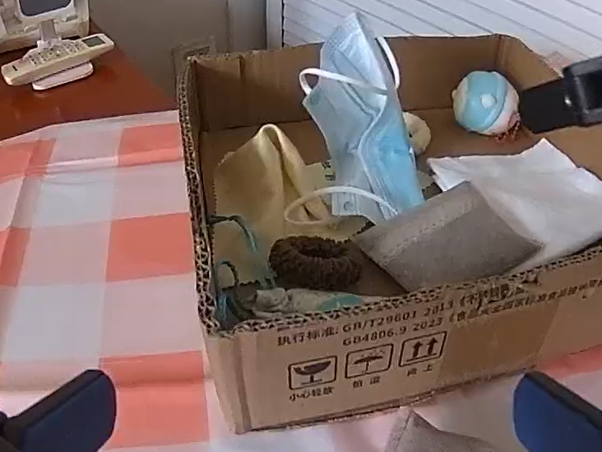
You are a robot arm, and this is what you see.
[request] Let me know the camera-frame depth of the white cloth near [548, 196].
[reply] 0.358 metres.
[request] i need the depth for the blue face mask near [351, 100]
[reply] 0.349 metres.
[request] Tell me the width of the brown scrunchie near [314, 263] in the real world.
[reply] 0.047 metres.
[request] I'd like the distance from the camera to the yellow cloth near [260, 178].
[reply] 0.354 metres.
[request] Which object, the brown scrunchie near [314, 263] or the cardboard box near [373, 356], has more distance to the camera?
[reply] The brown scrunchie.
